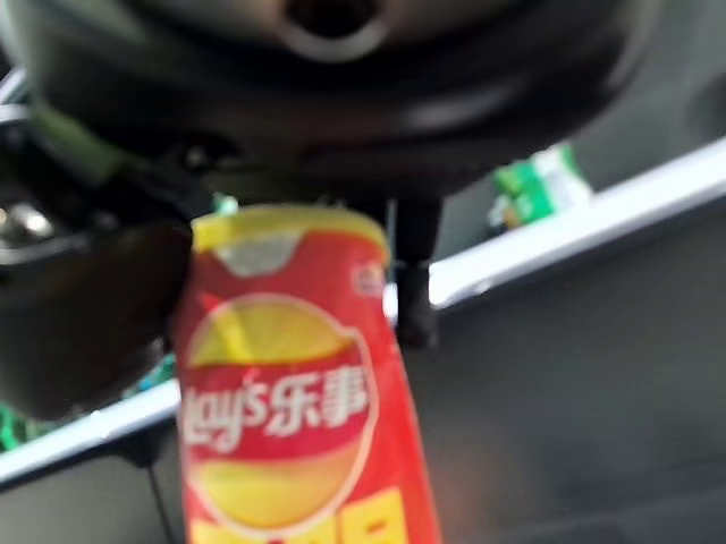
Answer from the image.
Prompt: Answer this for the image: the point at x=349, y=158 closer to the camera than the point at x=413, y=204? (yes/no)
Response: yes

Prompt: Answer this for the image: the point at x=145, y=282 closer to the camera than the point at x=428, y=164? (yes/no)
Response: no

Prompt: Answer this for the image: the point at x=424, y=230 closer to the camera than the point at x=323, y=468? (yes/no)
Response: no

